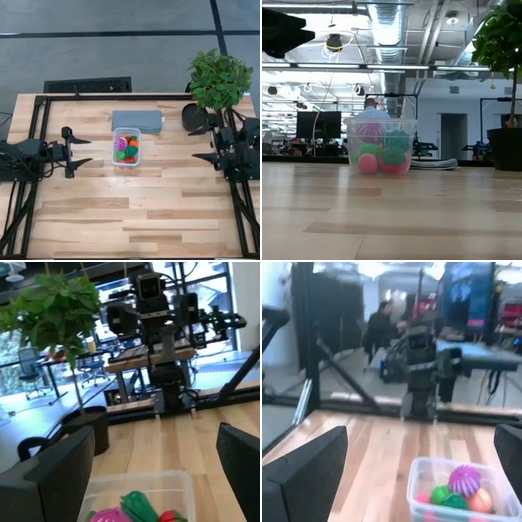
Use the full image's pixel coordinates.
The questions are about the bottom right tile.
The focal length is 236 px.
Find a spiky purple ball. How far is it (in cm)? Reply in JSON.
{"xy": [464, 479], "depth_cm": 38.7}
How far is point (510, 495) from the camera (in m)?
0.383
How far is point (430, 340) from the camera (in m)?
0.526
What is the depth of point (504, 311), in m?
4.361
